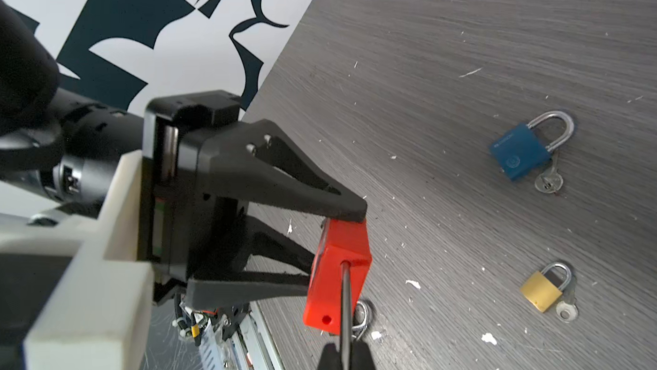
If a depth cutoff kept only the closer of the blue padlock at pixel (x=520, y=152) and the red padlock at pixel (x=345, y=236), would the blue padlock at pixel (x=520, y=152) be kept?
Answer: No.
After a left-right flip of the picture, where would the blue padlock at pixel (x=520, y=152) sit relative to the red padlock at pixel (x=345, y=236): left or right?
Answer: Left.
To move the view from the red padlock at pixel (x=345, y=236) over to the blue padlock at pixel (x=520, y=152), should the camera pan left or right?
Answer: Right.
Relative to the blue padlock at pixel (x=520, y=152), does the red padlock at pixel (x=345, y=236) belong to the foreground or the background of the shot?
Answer: The foreground.
